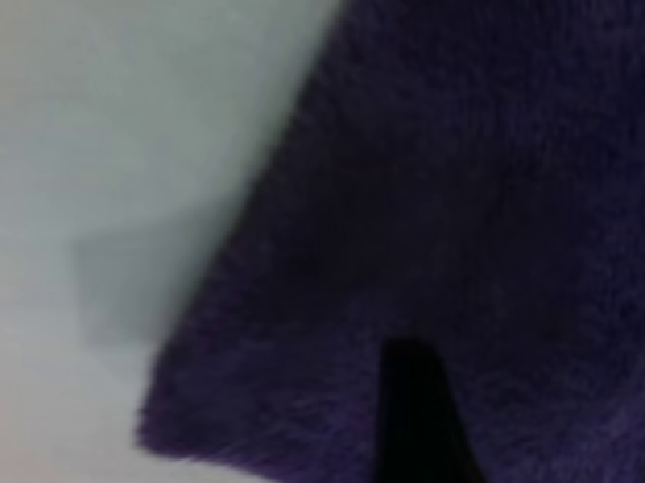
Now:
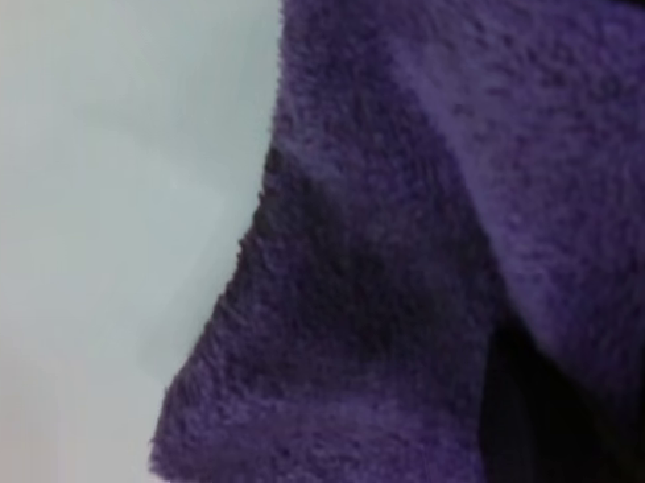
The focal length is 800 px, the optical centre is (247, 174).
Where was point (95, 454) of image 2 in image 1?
out of view
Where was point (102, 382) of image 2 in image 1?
out of view
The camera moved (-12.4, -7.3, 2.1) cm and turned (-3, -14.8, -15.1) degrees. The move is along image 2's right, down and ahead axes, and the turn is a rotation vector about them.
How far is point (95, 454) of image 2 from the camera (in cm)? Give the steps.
Match in image 1: out of view, so can't triangulate
Depth ≈ 17.0 cm
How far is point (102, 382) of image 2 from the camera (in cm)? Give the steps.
Match in image 1: out of view, so can't triangulate
Depth ≈ 16.1 cm
